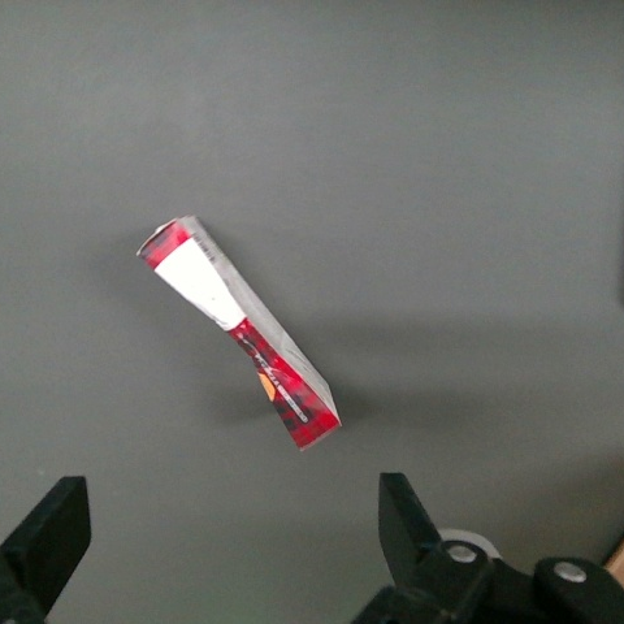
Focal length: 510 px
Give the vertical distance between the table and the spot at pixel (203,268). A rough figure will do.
101 mm

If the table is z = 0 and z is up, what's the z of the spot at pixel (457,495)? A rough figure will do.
0 mm

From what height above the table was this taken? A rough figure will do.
486 mm

